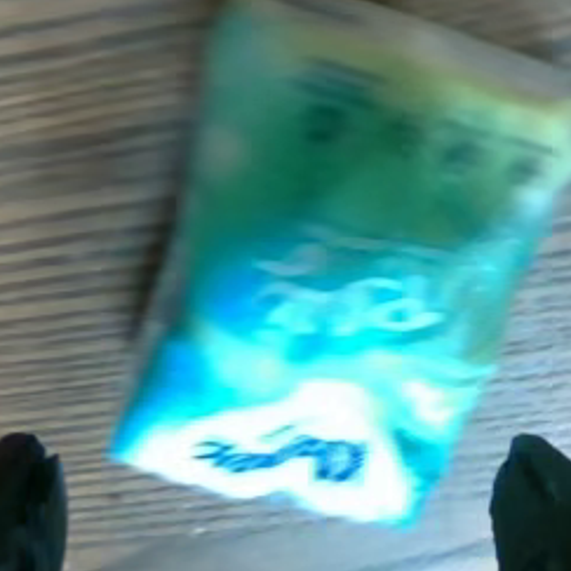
How much is the width of the green packet?
4.7 cm
How far away does the green packet sit from the point where this was shot?
9.7 cm
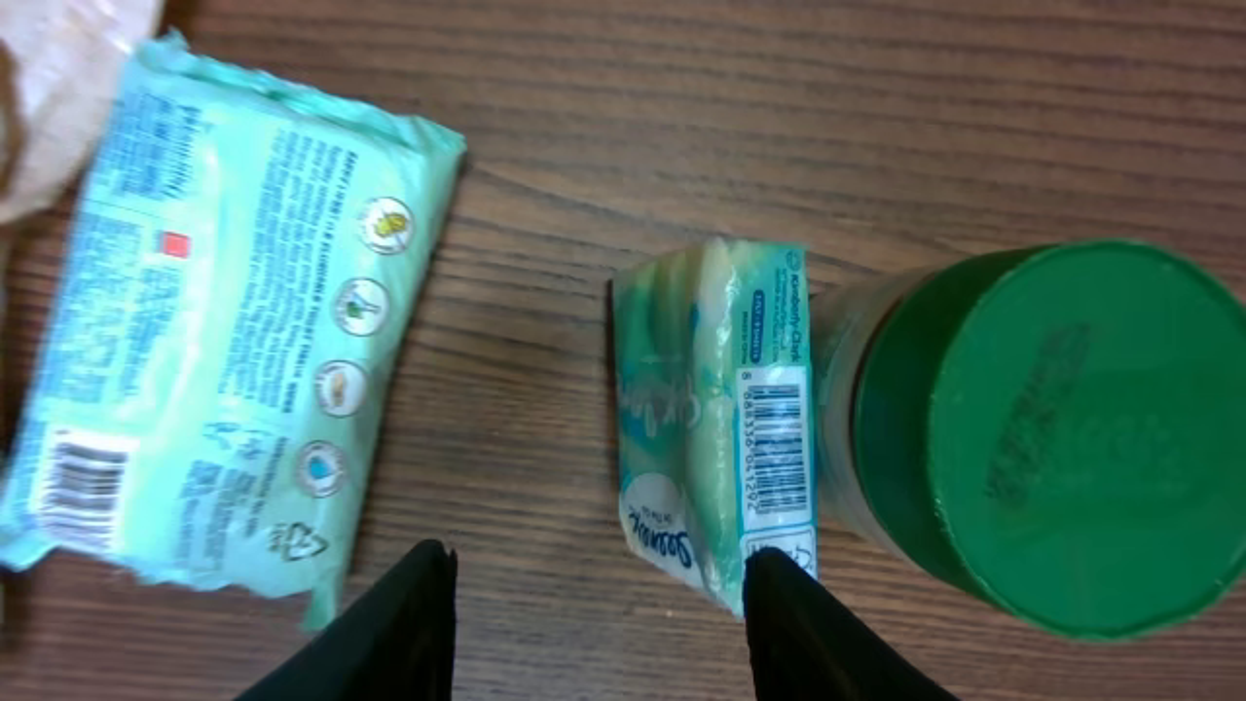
How far away does the small teal pack at pixel (265, 201) sit from the point where this was shot?
13.9 cm
